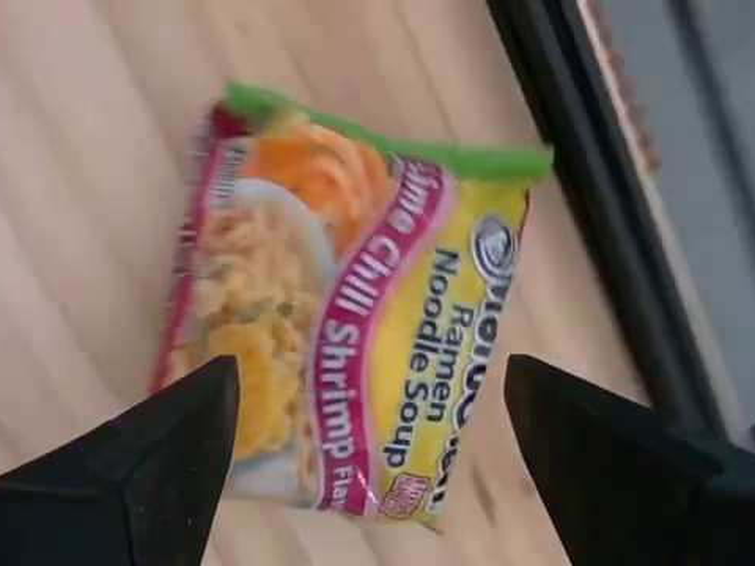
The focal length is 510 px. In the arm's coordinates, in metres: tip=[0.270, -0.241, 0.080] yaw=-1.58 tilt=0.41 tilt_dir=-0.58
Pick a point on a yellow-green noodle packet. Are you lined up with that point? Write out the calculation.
Yellow-green noodle packet: at (343, 307)
Going straight down, the gripper lands at: (331, 346)
Gap right in the image ≈ 0.004 m
Gap up in the image ≈ 0.012 m
Image right, in the arm's axes = (cos(yaw), sin(yaw)) = (cos(-1.58), sin(-1.58)) = (-0.009, -1.000)
Image up, in the arm's axes = (-sin(yaw), cos(yaw)) = (1.000, -0.009)
Move = gap right × image right + gap up × image up = 0.004 × (-0.009, -1.000) + 0.012 × (1.000, -0.009) = (0.012, -0.004) m
New position = tip + move = (0.270, -0.241) + (0.012, -0.004) = (0.282, -0.245) m
Length of the move = √(0.012² + (-0.004)²) = 0.013 m
Lined up (within 0.02 m)? 0.013 < 0.02, so yes
